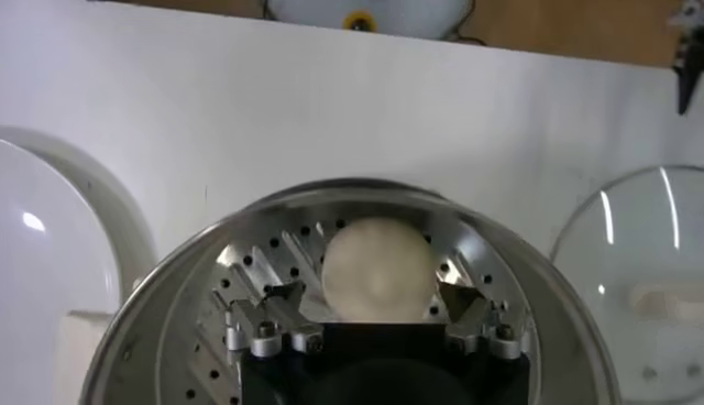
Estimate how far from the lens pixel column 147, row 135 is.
Roughly 37.7 centimeters.
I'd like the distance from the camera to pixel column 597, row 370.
Roughly 19.6 centimeters.
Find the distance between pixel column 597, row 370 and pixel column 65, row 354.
Roughly 29.7 centimeters.
